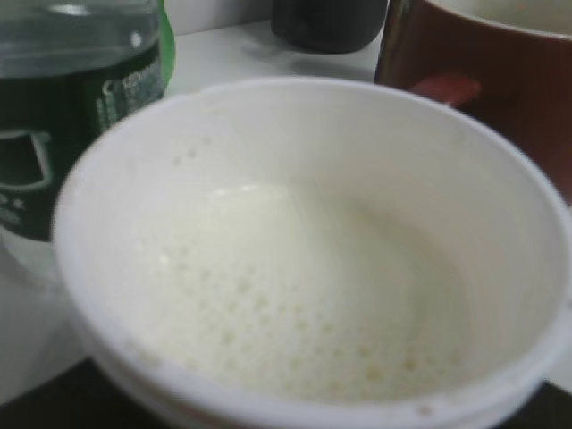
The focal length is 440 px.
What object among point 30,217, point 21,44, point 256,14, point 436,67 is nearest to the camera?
point 21,44

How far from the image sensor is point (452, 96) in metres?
0.14

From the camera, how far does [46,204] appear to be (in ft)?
0.40

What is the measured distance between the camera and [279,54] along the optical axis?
33.5cm

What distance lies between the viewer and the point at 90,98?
109mm

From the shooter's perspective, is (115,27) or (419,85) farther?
(419,85)

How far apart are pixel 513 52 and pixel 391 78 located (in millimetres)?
55

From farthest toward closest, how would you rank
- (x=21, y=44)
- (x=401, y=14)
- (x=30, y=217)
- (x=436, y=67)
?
(x=401, y=14)
(x=436, y=67)
(x=30, y=217)
(x=21, y=44)

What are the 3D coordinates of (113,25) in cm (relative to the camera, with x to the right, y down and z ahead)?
(-4.2, -4.2, 10.7)

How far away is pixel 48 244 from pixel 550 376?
0.511 feet

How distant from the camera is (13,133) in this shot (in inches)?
4.25

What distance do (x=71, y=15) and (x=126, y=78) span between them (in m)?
0.02

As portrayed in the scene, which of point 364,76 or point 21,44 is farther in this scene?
point 364,76

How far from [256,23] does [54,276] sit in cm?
31.3

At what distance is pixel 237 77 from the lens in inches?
11.65

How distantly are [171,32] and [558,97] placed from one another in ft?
0.66

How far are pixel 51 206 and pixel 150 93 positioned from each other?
0.136 ft

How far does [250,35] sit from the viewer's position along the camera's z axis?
0.37 meters

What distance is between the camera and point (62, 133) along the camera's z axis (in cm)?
11.0

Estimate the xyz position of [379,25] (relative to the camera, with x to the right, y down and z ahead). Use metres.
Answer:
(0.072, -0.135, 0.342)

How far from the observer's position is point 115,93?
11.2 cm

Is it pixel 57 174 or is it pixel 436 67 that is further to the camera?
pixel 436 67

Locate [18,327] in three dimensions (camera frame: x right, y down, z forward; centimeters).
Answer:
(-8.1, 3.9, 13.4)
